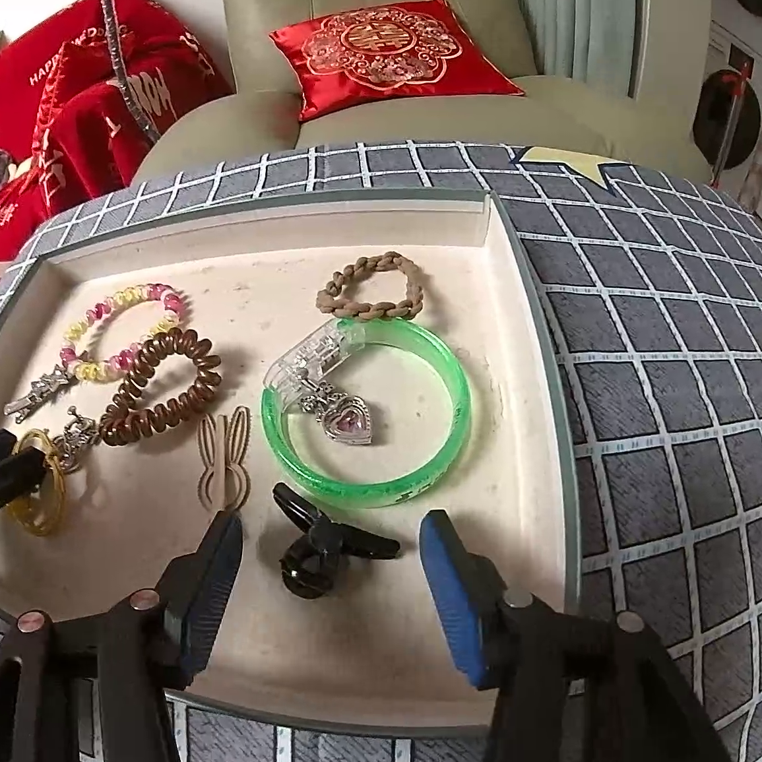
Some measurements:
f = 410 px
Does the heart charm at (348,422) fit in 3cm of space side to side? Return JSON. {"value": true}
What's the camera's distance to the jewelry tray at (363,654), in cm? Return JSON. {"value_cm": 11.3}
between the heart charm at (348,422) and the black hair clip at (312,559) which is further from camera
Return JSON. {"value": "heart charm"}
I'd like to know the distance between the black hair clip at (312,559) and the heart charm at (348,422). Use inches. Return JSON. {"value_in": 2.0}
